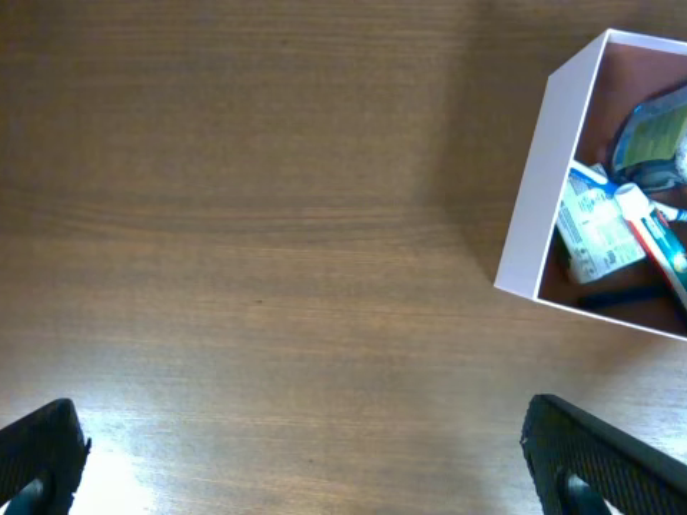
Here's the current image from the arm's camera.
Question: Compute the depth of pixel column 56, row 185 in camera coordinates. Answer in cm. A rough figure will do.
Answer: 44

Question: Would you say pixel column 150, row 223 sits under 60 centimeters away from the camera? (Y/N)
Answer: Y.

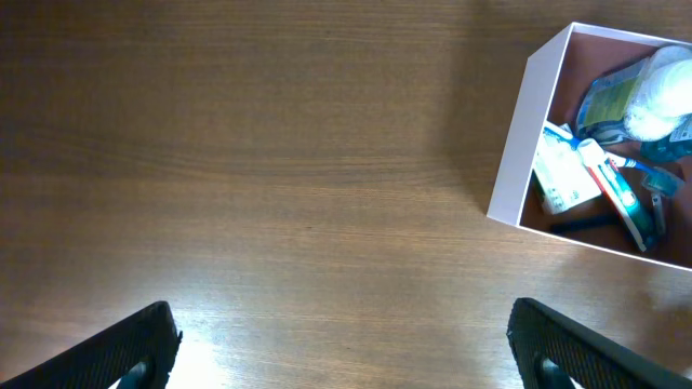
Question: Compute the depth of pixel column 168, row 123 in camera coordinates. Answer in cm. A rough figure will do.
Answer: 45

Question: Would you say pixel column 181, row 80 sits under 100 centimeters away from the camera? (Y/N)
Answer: Y.

